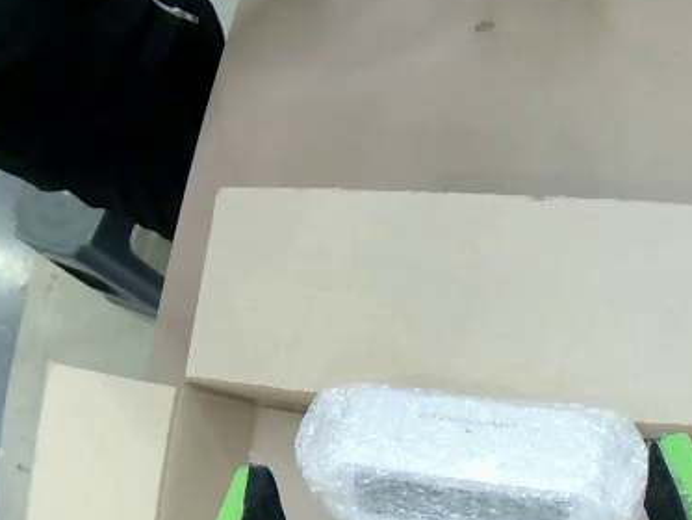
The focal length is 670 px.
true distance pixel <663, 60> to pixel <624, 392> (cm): 29.9
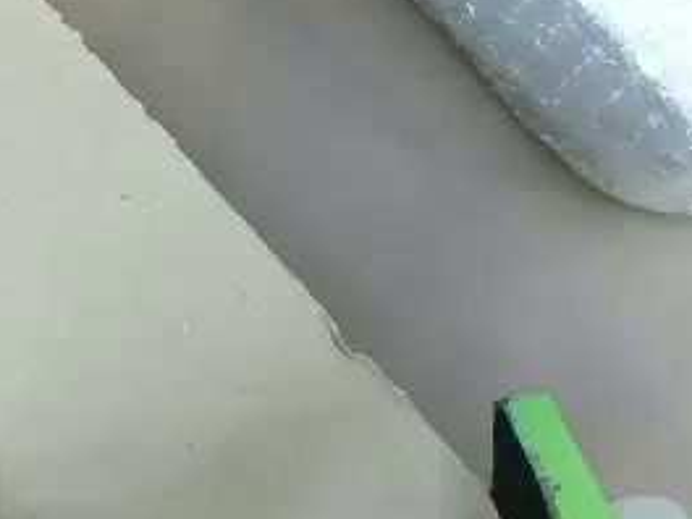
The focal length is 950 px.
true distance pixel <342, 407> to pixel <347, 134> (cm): 12.7
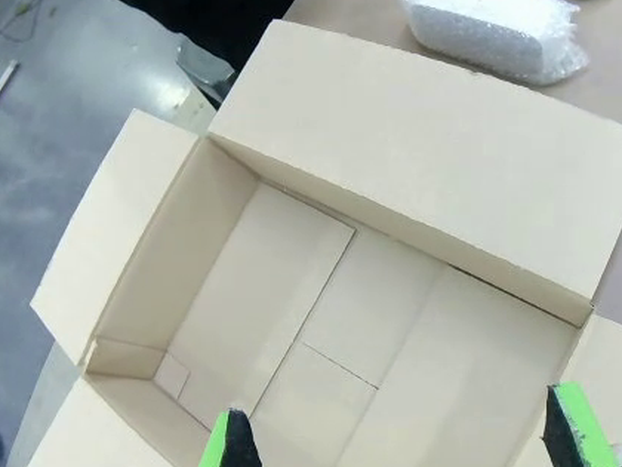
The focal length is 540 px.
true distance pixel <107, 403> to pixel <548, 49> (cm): 48.6
